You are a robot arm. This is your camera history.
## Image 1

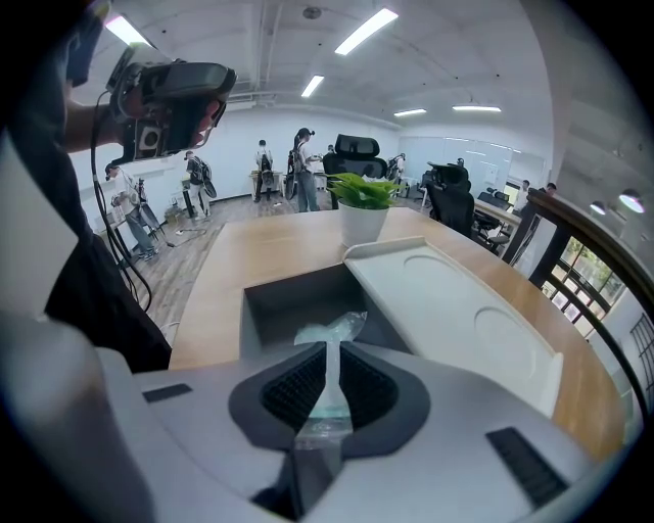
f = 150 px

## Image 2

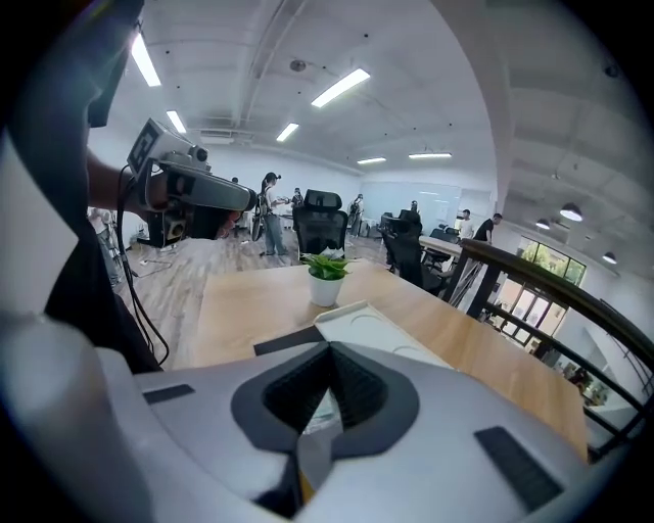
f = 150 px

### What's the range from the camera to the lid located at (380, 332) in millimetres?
282 millimetres

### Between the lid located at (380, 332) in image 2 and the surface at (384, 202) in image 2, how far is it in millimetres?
6130 millimetres

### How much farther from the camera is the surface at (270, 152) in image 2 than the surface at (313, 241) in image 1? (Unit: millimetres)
3726 millimetres

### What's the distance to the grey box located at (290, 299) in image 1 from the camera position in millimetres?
192 millimetres

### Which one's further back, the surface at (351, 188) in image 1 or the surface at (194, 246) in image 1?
the surface at (194, 246) in image 1

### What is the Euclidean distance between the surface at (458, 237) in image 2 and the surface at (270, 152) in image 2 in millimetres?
5776 millimetres

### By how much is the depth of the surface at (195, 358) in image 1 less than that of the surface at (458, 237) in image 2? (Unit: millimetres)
2765 millimetres

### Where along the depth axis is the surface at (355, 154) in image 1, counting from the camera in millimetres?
1031 millimetres

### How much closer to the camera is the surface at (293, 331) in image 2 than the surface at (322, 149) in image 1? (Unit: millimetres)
3790 millimetres

